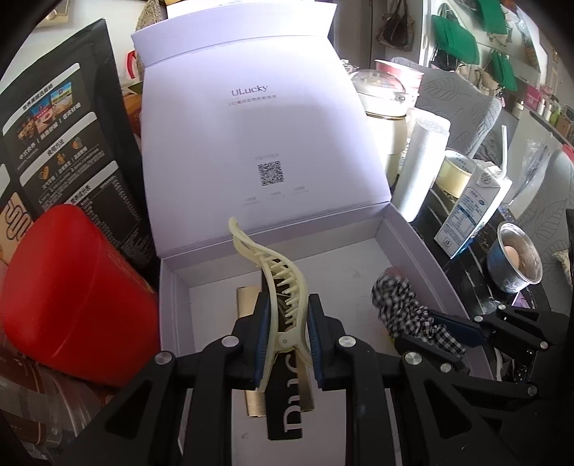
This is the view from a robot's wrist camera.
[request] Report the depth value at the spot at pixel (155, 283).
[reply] 8 inches
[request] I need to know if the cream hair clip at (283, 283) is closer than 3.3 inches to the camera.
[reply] No
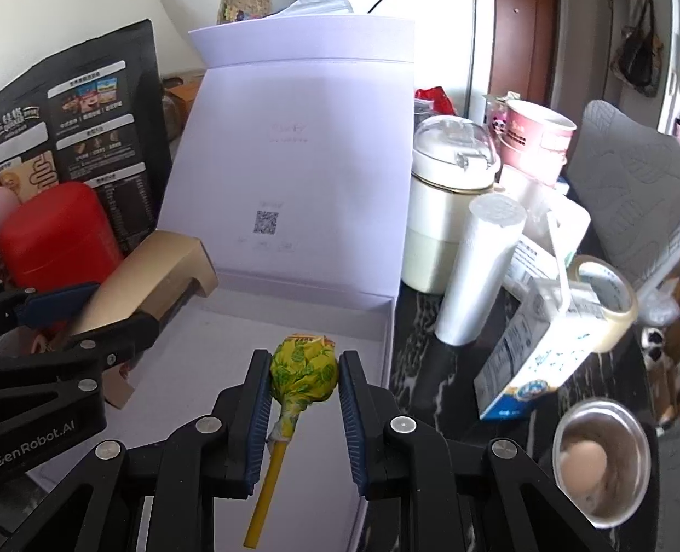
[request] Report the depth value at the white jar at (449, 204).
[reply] 10 inches
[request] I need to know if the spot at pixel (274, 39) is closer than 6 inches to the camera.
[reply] No
